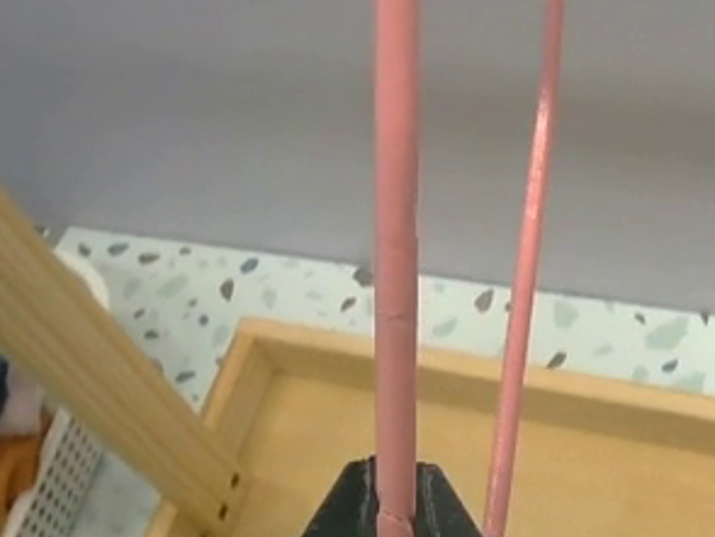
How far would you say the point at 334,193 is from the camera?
663 millimetres

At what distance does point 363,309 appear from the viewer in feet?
2.315

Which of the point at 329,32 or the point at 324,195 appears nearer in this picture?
the point at 329,32

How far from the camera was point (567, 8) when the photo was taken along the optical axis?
470 mm

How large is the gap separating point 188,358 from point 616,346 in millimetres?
311

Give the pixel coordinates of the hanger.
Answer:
[397, 134]

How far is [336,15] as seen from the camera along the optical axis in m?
0.526

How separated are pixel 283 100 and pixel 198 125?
0.256 feet

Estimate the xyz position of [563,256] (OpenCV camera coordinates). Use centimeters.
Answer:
(13.7, -0.8, 63.8)

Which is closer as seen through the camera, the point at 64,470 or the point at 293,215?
the point at 64,470

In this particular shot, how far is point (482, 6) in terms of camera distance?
1.597 feet

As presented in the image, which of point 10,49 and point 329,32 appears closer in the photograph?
point 329,32

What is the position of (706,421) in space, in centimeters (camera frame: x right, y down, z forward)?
(20.4, 8.9, 54.5)

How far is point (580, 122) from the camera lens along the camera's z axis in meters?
0.531

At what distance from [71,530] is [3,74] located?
1.029 feet

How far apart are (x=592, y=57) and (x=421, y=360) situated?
0.218 m

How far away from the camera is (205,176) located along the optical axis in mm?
698

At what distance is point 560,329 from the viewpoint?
0.658 metres
